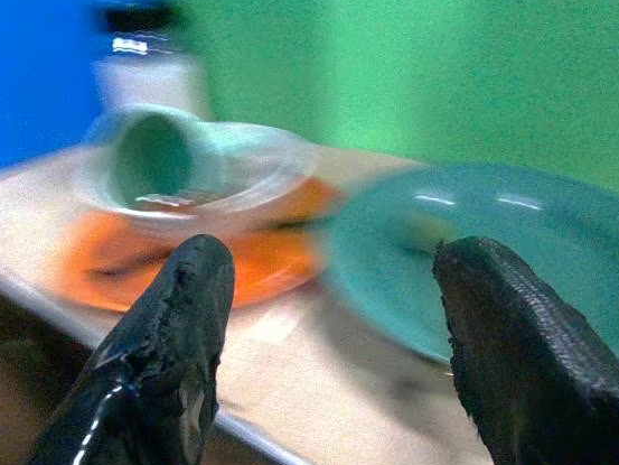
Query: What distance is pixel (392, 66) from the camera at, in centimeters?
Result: 44.0 centimeters.
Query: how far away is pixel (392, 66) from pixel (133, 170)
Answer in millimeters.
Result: 264 millimeters.
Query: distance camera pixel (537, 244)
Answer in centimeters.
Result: 32.1 centimeters.
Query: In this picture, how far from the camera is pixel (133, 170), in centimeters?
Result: 32.8 centimeters.
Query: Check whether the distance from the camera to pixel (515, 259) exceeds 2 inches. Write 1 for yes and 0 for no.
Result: 1
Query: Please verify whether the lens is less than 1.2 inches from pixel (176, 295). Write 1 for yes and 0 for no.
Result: 0
